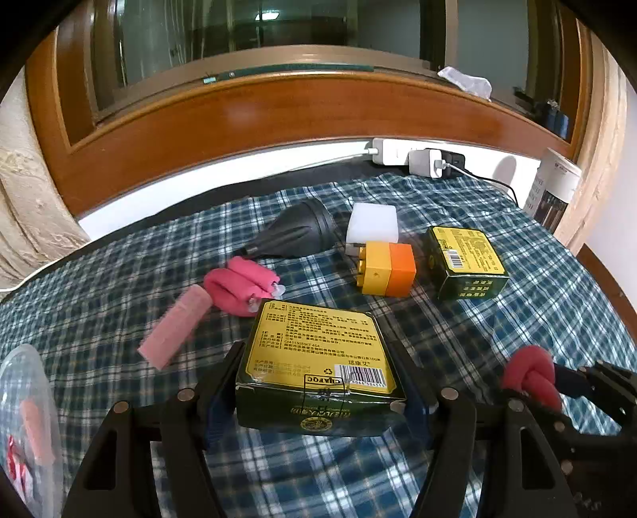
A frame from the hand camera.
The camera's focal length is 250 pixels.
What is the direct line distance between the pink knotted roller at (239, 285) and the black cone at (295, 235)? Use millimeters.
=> ~60 millimetres
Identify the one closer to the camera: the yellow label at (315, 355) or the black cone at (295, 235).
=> The yellow label
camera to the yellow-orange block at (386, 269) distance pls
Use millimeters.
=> ~176 millimetres
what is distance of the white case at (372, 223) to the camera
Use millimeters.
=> ~220 millimetres
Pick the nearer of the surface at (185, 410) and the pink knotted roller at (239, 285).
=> The surface at (185, 410)
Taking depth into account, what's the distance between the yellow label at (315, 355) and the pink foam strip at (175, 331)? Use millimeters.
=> ~117 millimetres
